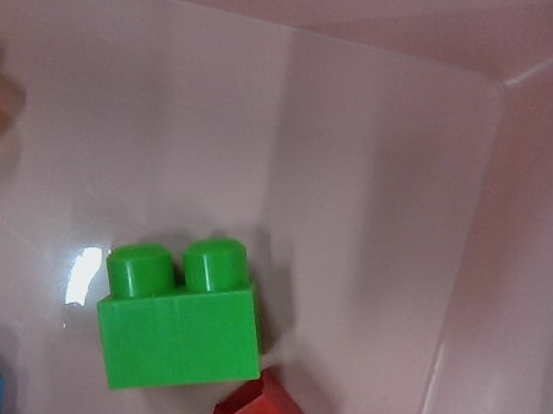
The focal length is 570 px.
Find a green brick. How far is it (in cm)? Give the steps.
Pixel: (168, 334)
Edge pixels: (100, 319), (255, 307)
Size in the image = √((255 - 100)² + (319 - 307)²) = 155 px
Real size ≈ 6.3 cm
Distance = focal length · real size / size in the image = 570 · 6.3 / 155 = 23.2 cm
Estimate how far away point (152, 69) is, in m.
0.25
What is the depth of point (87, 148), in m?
0.25
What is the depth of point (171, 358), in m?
0.23
